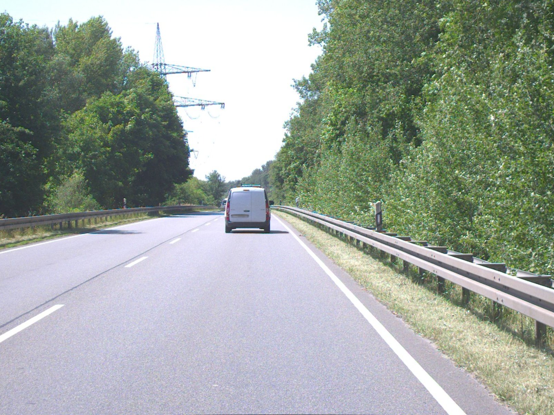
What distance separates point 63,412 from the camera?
27.3 ft

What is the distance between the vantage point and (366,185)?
46792mm

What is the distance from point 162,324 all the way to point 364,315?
267cm

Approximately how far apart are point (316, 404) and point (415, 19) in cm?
3188

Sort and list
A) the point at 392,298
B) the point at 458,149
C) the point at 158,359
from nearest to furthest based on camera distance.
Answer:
1. the point at 158,359
2. the point at 392,298
3. the point at 458,149

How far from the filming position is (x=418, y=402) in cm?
852

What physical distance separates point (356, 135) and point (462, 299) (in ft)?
121

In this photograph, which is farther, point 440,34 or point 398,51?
point 398,51

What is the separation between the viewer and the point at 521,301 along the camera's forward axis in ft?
34.5

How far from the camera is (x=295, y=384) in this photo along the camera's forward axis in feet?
31.1

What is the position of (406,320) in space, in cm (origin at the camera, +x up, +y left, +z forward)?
(-134, -156, 1423)

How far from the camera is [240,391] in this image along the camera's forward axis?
29.6ft

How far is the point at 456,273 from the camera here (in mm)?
14043

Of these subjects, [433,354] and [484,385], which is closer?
[484,385]

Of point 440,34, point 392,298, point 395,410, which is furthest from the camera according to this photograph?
point 440,34

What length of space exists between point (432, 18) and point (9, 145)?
16.7 metres

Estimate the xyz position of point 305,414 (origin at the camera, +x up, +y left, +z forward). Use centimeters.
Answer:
(-140, -19, 806)

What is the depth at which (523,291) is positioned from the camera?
1029cm

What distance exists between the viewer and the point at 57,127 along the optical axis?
4720 cm

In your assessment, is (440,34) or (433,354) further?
(440,34)

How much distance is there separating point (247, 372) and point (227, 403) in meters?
1.23

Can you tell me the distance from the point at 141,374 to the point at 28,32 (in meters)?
38.9

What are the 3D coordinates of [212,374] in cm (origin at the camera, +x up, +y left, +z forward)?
(-138, 54, 991)
